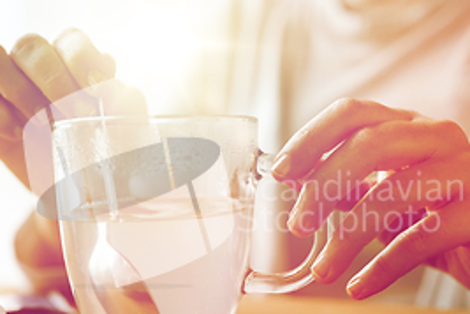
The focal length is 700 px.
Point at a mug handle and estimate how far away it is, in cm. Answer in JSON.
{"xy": [294, 274], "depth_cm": 30.5}
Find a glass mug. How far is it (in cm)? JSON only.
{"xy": [161, 230], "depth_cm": 27.3}
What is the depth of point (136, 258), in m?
0.277
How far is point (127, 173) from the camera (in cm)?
27.9
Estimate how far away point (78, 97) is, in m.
0.339
